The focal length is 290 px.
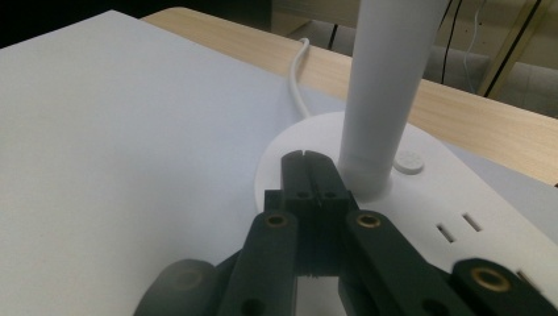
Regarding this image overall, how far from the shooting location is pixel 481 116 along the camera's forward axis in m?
0.234

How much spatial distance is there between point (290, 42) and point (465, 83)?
4.159ft

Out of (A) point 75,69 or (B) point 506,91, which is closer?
(A) point 75,69

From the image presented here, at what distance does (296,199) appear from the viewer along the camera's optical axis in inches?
3.11

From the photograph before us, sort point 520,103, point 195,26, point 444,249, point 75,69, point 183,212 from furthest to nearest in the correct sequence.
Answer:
point 520,103 → point 195,26 → point 75,69 → point 183,212 → point 444,249

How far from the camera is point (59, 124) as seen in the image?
225 mm

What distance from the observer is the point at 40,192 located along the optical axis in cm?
17.6

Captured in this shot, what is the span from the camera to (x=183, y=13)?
434 mm

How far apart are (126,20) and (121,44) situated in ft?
0.243

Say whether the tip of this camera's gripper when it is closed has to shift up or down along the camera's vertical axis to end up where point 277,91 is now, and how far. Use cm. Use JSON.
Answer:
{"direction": "up", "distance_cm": 6.1}

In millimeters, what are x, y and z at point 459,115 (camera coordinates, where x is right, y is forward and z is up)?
(151, 236, 35)

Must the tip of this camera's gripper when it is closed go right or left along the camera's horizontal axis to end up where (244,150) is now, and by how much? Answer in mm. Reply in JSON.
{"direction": "left", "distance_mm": 32}

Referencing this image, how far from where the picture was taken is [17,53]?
320mm

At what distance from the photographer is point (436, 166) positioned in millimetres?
132

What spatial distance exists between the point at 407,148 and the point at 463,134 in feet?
0.372

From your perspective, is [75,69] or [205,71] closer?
[205,71]

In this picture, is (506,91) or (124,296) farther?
(506,91)

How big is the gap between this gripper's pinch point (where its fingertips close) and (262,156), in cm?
3.7

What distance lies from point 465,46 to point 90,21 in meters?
1.243

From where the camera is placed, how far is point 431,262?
0.330 ft

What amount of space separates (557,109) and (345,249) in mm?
1695

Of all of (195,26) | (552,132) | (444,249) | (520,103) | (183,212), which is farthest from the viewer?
(520,103)

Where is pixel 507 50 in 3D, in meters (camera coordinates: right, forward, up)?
(0.838, 1.040, 0.392)

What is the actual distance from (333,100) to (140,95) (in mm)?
165

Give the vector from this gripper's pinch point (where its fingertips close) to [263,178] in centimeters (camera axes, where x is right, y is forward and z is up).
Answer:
(-1.6, 2.2, -0.3)

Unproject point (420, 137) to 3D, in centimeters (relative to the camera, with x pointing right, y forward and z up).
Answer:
(7.3, 14.6, 1.0)

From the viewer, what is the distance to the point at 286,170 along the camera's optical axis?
0.317 ft
